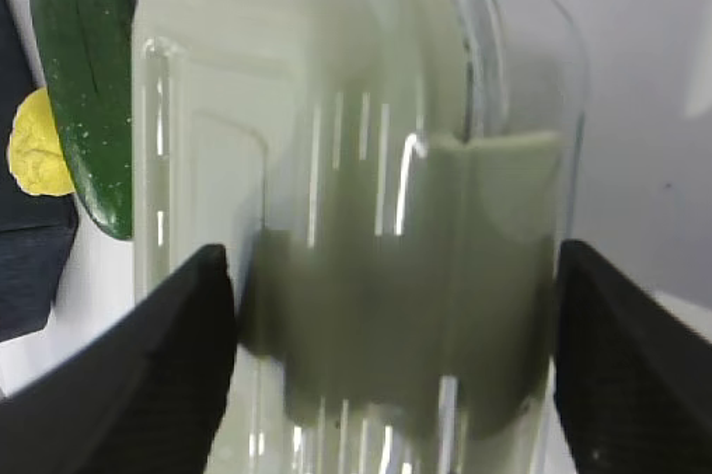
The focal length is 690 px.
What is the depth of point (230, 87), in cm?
11.4
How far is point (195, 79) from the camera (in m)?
0.123
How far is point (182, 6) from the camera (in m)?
0.125
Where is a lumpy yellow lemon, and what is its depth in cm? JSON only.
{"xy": [37, 164], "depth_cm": 32.4}
